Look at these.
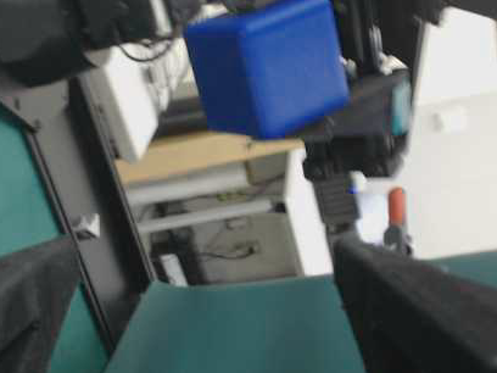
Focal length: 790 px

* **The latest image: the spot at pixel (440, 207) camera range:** 2.9 m.
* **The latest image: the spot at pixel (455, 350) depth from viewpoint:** 0.1 m.
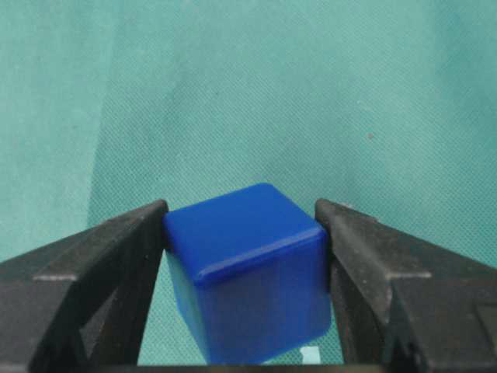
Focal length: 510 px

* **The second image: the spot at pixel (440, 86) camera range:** 0.2 m.
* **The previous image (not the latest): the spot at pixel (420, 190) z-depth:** 2.9 m.
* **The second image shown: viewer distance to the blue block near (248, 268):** 0.1 m.
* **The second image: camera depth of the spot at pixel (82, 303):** 0.1 m.
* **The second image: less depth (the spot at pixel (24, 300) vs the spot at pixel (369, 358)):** The spot at pixel (24, 300).
